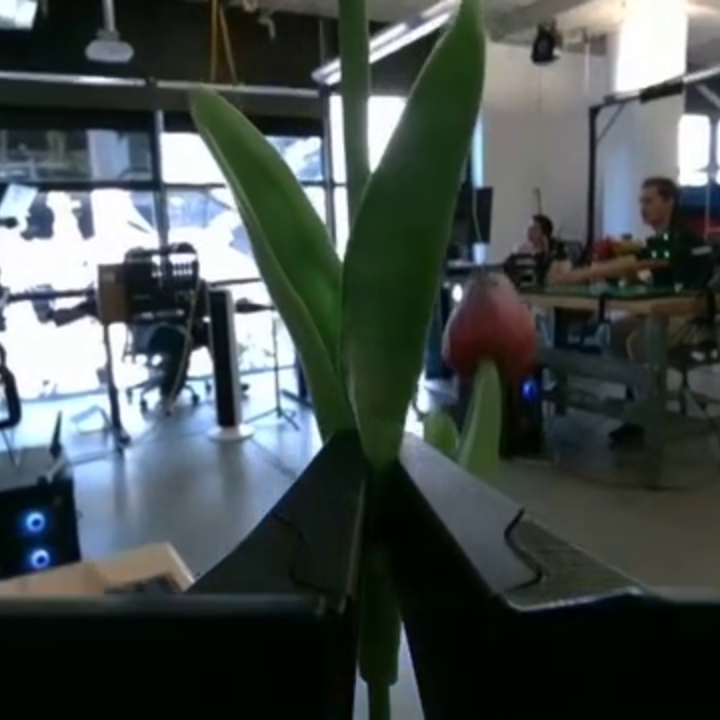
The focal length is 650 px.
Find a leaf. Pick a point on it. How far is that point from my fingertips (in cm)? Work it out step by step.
Where the fingertips would meet: pixel (387, 463), depth ≈ 10.9 cm
Leaf: pixel (401, 231), depth ≈ 10.1 cm
Ahead = object depth - fingertip depth = 10.1 - 10.9 = -0.8 cm
Right of the fingertips ≈ 0.1 cm
Down from the fingertips ≈ -3.7 cm
Total distance = √(ahead² + right² + down²) = √((-0.8)² + 0.1² + (-3.7)²) = 3.8 cm
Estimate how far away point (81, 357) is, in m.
3.98
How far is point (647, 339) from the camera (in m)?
2.81
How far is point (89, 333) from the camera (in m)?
3.98
